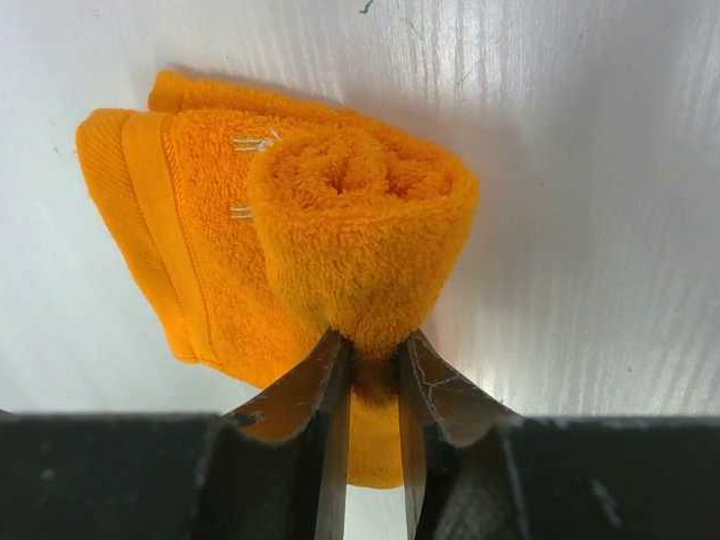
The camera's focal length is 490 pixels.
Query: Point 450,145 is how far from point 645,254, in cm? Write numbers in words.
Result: Six centimetres
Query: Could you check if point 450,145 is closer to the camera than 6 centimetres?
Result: Nope
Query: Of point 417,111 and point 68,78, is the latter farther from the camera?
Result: Yep
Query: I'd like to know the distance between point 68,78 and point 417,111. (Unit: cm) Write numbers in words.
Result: Fourteen centimetres
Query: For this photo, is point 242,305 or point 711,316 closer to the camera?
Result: Point 711,316
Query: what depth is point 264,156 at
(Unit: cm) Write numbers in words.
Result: Twelve centimetres
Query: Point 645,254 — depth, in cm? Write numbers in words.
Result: Twelve centimetres
